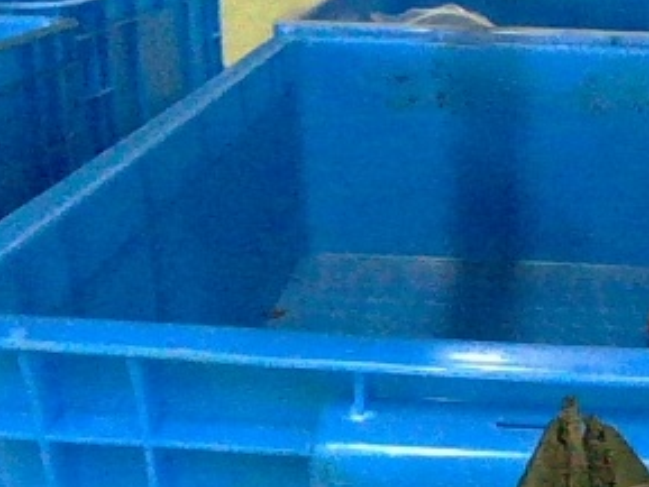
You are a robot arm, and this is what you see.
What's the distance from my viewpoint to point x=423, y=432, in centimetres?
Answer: 20.7 centimetres, roughly.
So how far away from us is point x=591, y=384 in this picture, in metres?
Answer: The depth is 0.197 metres.
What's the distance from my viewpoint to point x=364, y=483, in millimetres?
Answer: The depth is 208 millimetres.
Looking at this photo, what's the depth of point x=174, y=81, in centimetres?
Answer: About 94.2 centimetres from the camera.
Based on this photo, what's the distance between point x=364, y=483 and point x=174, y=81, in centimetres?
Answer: ~78.2 centimetres
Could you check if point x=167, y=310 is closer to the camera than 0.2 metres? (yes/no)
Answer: no
